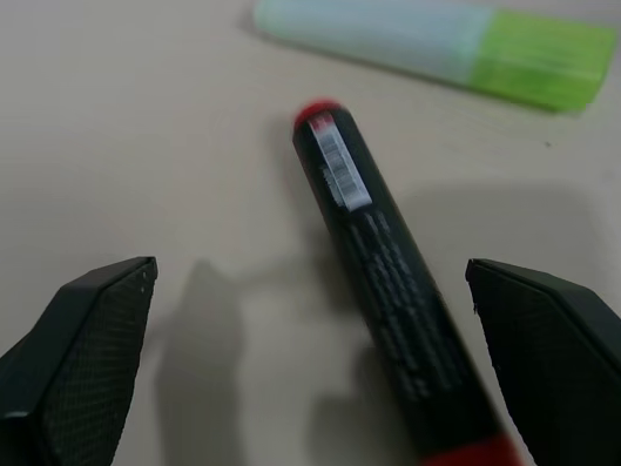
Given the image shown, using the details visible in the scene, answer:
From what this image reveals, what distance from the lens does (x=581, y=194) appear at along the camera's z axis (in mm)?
121

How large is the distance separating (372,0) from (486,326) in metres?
0.10

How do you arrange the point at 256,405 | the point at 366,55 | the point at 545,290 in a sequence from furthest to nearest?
the point at 366,55
the point at 256,405
the point at 545,290

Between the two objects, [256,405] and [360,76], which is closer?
[256,405]

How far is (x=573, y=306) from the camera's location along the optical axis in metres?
0.07

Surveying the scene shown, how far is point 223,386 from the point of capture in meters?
0.11

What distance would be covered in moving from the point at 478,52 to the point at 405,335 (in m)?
0.08

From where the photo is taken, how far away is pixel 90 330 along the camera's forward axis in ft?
0.22

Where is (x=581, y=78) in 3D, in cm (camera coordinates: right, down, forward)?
(6.9, -4.0, 12.1)

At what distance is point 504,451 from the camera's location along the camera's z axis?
0.288 feet

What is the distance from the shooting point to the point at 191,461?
0.10m

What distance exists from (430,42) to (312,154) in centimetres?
5.2

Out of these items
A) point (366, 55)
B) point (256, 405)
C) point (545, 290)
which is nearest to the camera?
point (545, 290)

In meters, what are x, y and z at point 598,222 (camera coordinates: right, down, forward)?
(0.071, -0.003, 0.117)

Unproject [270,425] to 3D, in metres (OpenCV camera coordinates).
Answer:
(-0.009, 0.043, 0.103)

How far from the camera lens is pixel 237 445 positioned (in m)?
0.10

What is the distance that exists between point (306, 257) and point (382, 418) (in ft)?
0.14

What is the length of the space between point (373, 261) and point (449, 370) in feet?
0.09

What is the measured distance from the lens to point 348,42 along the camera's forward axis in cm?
14.5

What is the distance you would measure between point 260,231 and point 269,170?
0.065 feet

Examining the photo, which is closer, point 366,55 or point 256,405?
point 256,405

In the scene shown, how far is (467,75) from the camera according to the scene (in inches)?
5.28
